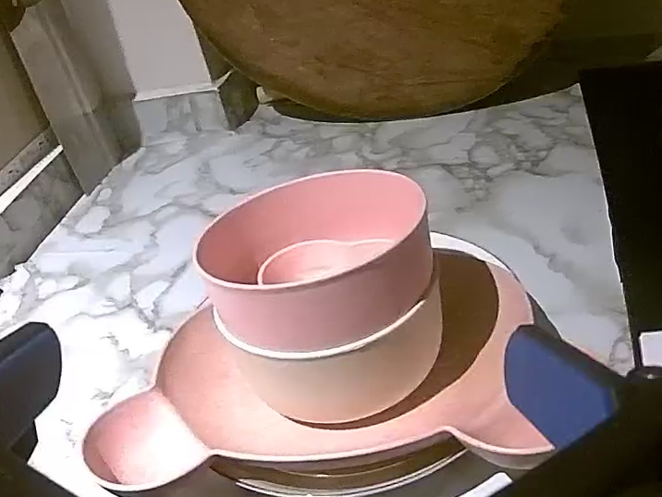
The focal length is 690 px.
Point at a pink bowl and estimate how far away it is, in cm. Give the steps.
Location: (358, 284)
Opposite edges: (207, 288), (428, 236)
Size in pixels = √((428 - 207)² + (288 - 236)²) = 227 px
Real size ≈ 9.9 cm
Distance from the camera = focal length × real size / size in pixels = 690 × 9.9 / 227 = 30.1 cm
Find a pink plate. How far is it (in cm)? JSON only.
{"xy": [199, 414], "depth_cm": 34.2}
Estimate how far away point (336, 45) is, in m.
0.63
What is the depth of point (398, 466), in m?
0.28
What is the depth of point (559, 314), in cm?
38.7
